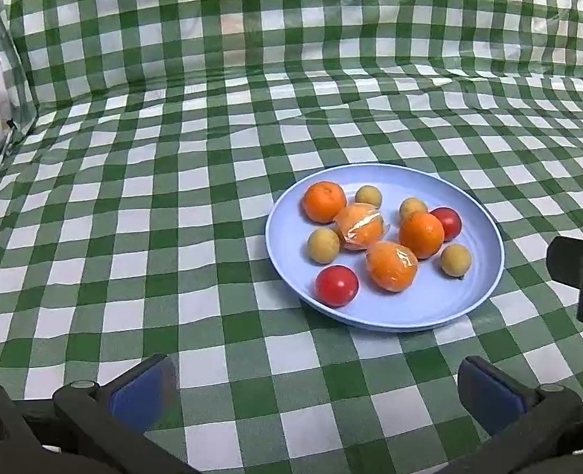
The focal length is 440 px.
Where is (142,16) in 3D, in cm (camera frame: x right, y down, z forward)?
(-22.5, -32.7, 56.0)

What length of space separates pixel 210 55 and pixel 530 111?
498mm

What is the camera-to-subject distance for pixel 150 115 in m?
0.56

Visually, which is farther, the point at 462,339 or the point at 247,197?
the point at 247,197

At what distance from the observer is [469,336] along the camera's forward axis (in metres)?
0.30

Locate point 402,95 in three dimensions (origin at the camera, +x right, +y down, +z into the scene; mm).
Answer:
(154, -200, 574)

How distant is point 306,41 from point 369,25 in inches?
4.21

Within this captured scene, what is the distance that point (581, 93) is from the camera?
0.63m

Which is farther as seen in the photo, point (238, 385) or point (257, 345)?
point (257, 345)

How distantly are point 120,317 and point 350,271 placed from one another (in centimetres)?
18.2

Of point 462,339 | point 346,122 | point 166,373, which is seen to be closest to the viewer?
point 166,373

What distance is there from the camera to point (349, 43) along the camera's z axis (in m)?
0.65

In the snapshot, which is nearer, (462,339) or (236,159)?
(462,339)

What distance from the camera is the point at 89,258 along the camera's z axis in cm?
36.5

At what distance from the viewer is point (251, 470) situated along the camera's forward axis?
0.23m

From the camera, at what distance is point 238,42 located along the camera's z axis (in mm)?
611

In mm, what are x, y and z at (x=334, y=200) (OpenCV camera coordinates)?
(38, -32, 380)

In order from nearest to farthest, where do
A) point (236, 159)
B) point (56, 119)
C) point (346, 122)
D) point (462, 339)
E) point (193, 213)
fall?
point (462, 339), point (193, 213), point (236, 159), point (346, 122), point (56, 119)

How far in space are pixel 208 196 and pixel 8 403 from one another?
1.223 ft

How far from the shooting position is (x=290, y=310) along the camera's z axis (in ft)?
1.05

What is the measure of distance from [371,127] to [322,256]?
245 millimetres

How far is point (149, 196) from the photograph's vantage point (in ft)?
1.43

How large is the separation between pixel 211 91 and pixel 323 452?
517 mm
